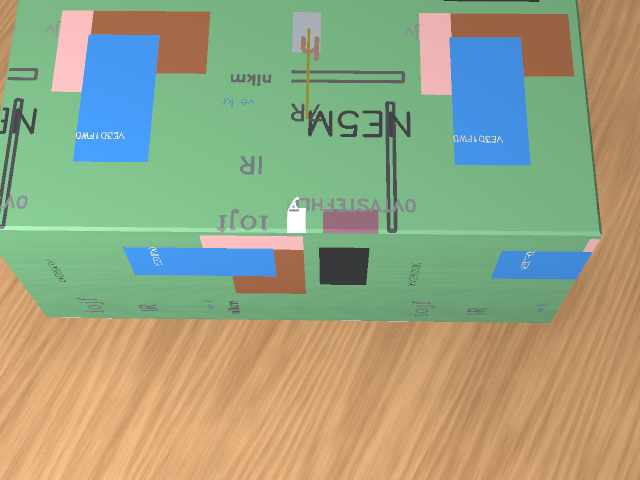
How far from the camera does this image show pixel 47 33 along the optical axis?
28.7 cm

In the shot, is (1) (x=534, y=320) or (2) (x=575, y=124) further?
(1) (x=534, y=320)

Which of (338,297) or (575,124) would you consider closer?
(575,124)

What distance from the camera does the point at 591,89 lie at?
1.177 ft

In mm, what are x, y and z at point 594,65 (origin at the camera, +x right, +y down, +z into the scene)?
(96, -61, 363)

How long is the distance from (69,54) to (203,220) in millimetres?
64

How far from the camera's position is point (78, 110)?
0.277 m

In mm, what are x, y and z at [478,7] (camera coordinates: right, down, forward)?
(44, -65, 290)

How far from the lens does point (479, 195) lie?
0.873ft

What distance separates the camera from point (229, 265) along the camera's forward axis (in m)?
0.284

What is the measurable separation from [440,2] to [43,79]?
0.112 metres

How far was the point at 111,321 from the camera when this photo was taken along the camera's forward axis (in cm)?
32.6

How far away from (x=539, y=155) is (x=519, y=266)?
0.103 feet

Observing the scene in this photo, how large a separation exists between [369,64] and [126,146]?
0.069 metres

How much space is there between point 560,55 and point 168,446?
160 mm

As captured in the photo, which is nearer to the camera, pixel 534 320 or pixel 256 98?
pixel 256 98

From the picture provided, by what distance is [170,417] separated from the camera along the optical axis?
1.028 ft

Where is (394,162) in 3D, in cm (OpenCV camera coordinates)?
(1.9, -2.0, 27.0)

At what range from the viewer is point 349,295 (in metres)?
0.304

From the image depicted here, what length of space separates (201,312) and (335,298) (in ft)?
0.142

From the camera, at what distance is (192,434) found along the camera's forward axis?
0.311m
